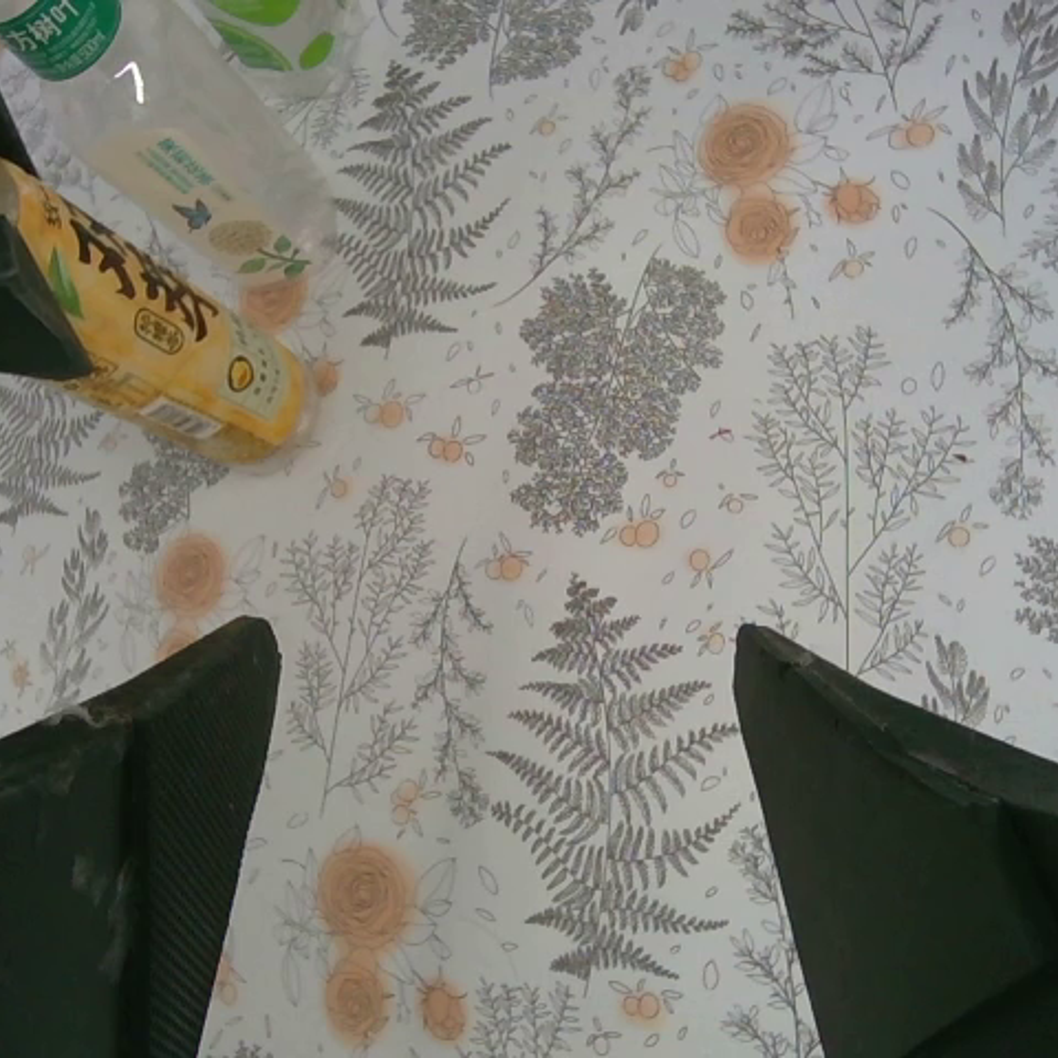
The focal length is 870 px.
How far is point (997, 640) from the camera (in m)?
0.32
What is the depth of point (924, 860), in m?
0.08
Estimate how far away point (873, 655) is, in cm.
32.6
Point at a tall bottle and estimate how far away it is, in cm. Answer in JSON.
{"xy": [142, 98], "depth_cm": 31.6}
